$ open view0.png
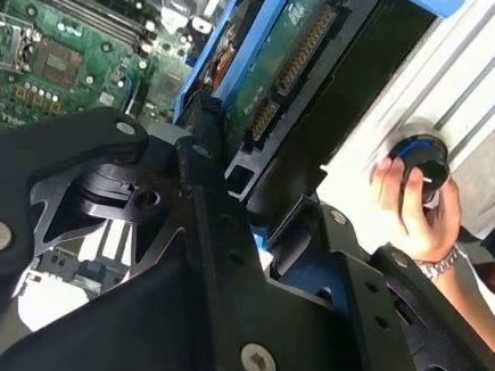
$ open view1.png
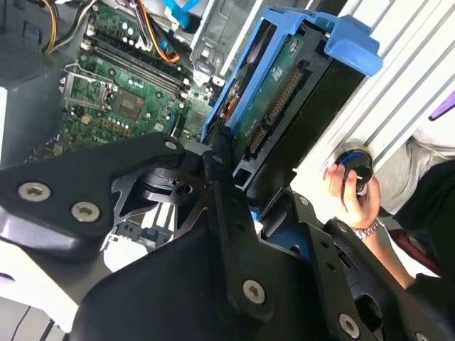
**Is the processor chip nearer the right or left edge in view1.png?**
left

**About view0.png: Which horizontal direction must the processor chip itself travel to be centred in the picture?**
right

